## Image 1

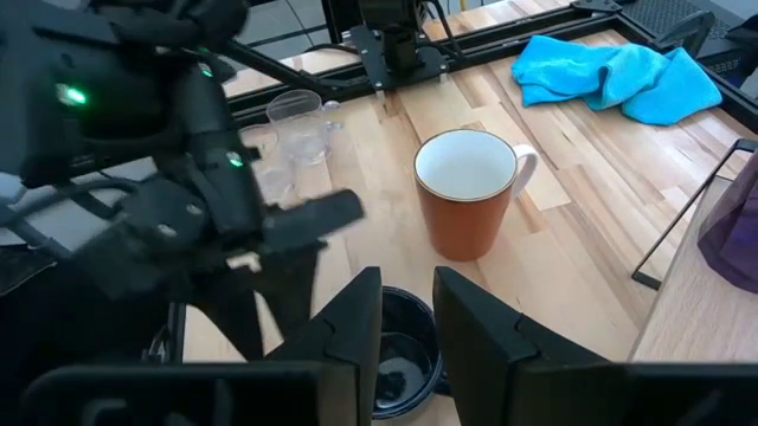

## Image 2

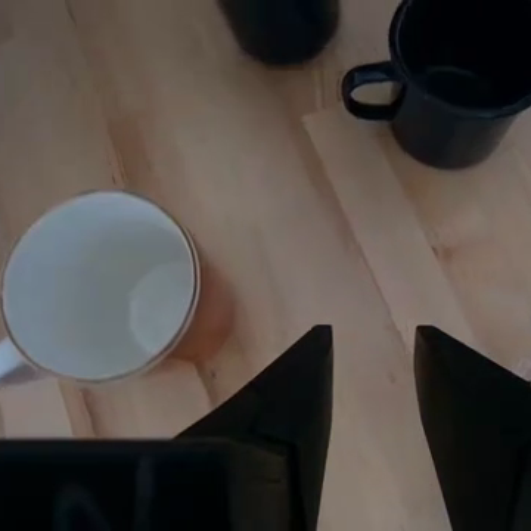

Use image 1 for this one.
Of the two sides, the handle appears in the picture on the right.
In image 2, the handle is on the right.
